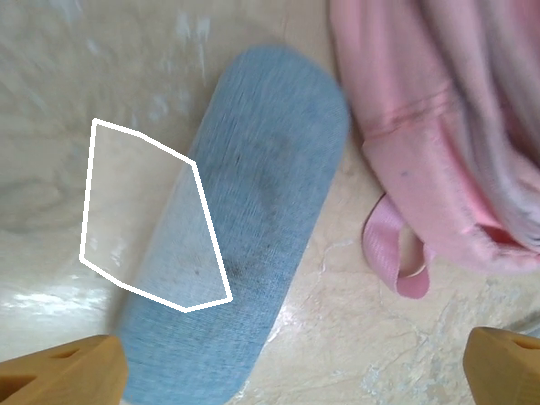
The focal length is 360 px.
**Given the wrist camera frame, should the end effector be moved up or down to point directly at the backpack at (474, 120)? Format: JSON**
{"estimate": "up"}

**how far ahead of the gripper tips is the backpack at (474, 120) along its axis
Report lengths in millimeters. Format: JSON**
{"estimate_mm": 90}

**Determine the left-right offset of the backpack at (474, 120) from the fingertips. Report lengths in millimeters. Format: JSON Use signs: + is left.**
{"left_mm": -77}

